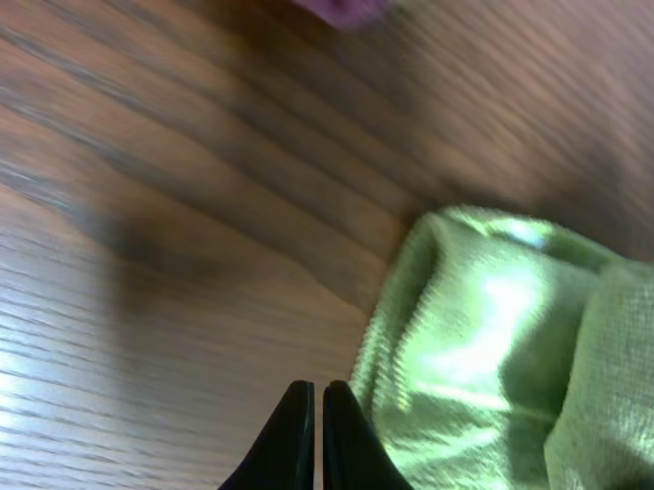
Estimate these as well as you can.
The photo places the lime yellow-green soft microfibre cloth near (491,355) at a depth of 6.6 in.
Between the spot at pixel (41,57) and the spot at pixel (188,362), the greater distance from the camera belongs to the spot at pixel (188,362).
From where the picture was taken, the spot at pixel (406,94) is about 5.9 in away.
